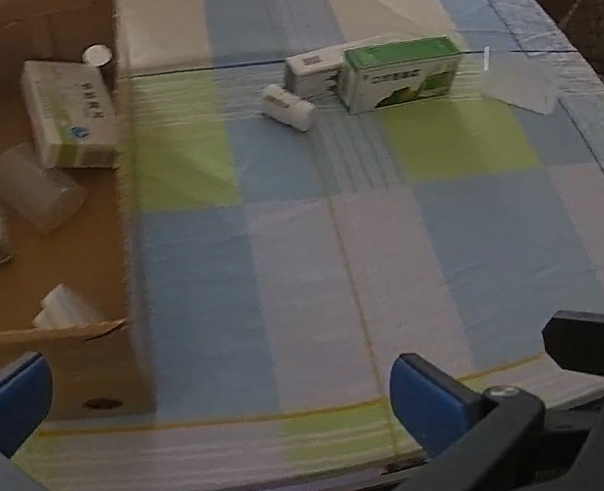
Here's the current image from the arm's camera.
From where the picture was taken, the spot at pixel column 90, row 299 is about 38.6 cm away.
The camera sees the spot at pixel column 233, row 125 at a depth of 49.6 cm.
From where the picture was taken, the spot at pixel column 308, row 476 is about 34.3 cm away.
